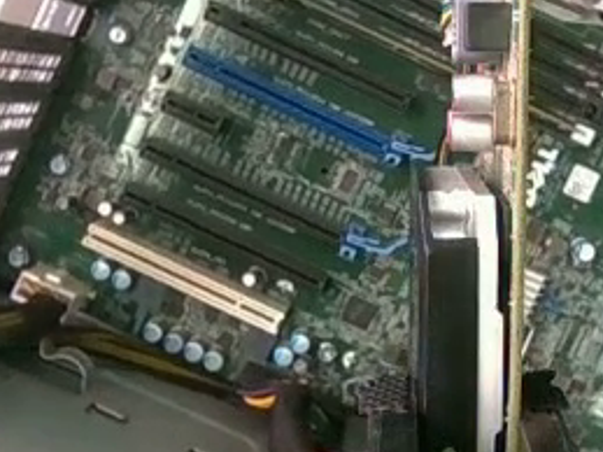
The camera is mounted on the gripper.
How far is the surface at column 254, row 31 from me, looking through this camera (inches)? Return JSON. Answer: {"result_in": 14}
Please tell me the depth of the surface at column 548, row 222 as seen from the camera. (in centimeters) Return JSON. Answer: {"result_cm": 37}
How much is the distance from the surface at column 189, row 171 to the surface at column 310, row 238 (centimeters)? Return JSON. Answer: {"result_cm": 6}
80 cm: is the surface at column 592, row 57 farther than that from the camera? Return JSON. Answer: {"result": false}
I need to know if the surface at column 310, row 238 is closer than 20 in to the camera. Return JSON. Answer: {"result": true}
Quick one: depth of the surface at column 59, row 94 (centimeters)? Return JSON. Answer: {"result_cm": 39}
